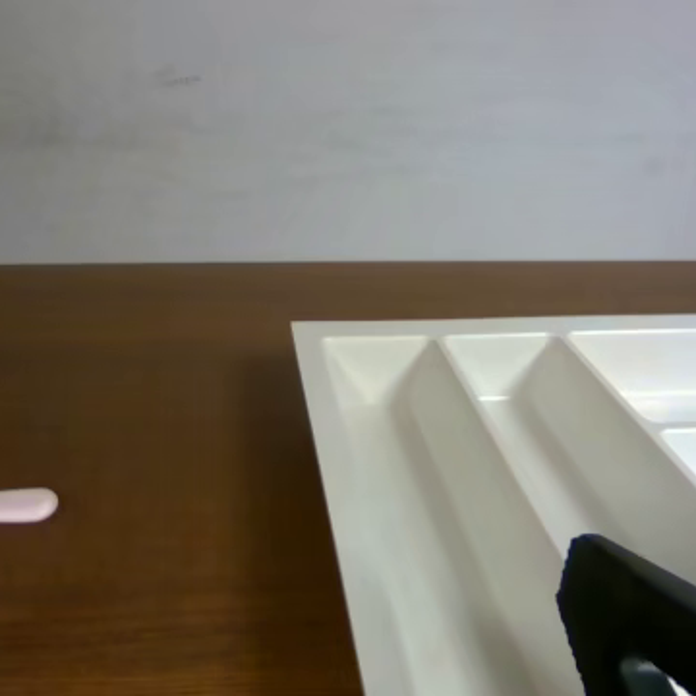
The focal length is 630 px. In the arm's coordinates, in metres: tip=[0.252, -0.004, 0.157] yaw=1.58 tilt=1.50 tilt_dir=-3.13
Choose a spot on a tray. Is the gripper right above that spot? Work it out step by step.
Tray: pixel (677, 434)
Going straight down, the gripper lands: below the image
Offset right in the image ≈ 0.222 m
Offset up in the image ≈ 0.200 m
Image right, in the arm's axes = (cos(yaw), sin(yaw)) = (cos(1.58), sin(1.58)) = (-0.009, 1.000)
Image up, in the arm's axes = (-sin(yaw), cos(yaw)) = (-1.000, -0.009)
Move = offset right × image right + offset up × image up = 0.222 × (-0.009, 1.000) + 0.200 × (-1.000, -0.009) = (-0.202, 0.220) m
Goal = tip + move = (0.252, -0.004) + (-0.202, 0.220) = (0.050, 0.216) m
Distance to move = √((-0.202)² + 0.220²) = 0.299 m
Lined up (within 0.02 m)? 0.299 ≥ 0.02, so no
